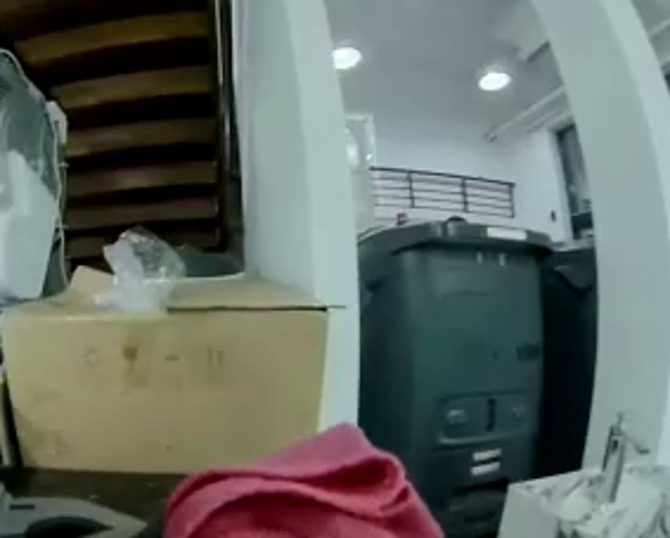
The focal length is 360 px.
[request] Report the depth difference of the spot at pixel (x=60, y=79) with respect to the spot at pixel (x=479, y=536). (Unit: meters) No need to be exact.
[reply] 0.53 m
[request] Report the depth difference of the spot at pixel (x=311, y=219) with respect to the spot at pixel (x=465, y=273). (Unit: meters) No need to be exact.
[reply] -0.21 m
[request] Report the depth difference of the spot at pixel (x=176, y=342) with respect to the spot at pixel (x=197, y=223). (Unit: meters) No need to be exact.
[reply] -1.85 m
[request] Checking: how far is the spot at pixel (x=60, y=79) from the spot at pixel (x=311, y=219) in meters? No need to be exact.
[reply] 1.66 m
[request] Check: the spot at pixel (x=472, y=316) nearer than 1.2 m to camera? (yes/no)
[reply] Yes
